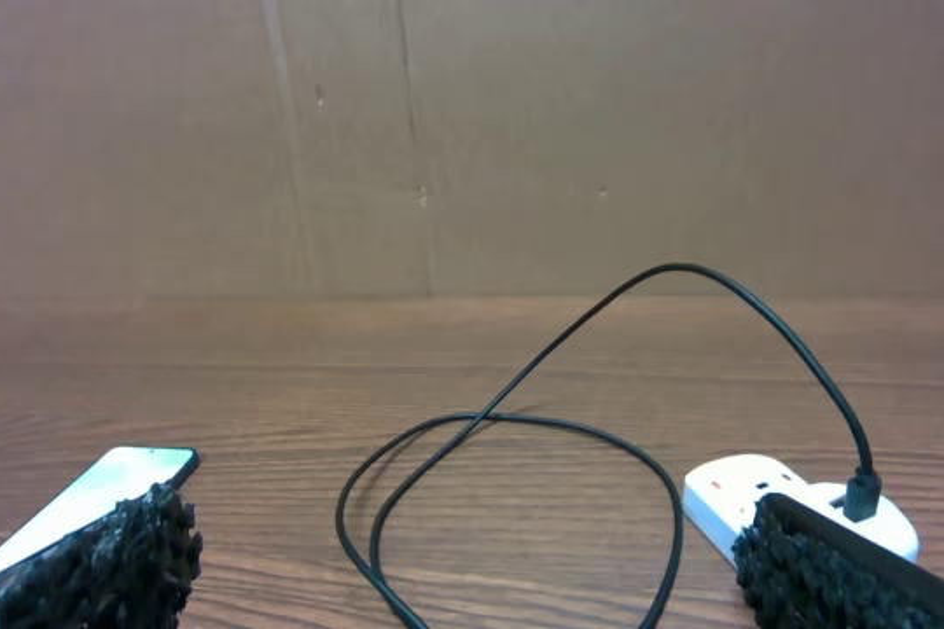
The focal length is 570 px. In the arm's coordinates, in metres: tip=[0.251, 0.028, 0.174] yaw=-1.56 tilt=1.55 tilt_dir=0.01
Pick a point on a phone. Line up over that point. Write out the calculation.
Phone: at (130, 469)
Spot straight below the gripper: below the picture
Offset right in the picture ~ -0.262 m
Offset up in the picture ~ 0.240 m
Picture right, in the arm's axes = (cos(yaw), sin(yaw)) = (cos(-1.56), sin(-1.56)) = (0.011, -1.000)
Picture up, in the arm's axes = (-sin(yaw), cos(yaw)) = (1.000, 0.011)
Move = offset right * picture right + offset up * picture up = -0.262 * (0.011, -1.000) + 0.240 * (1.000, 0.011) = (0.237, 0.265) m
Target = tip + move = (0.251, 0.028) + (0.237, 0.265) = (0.488, 0.293) m
Length of the move = sqrt(0.237**2 + 0.265**2) = 0.356 m
Already lined up (within 0.02 m)? 0.356 >= 0.02, so no
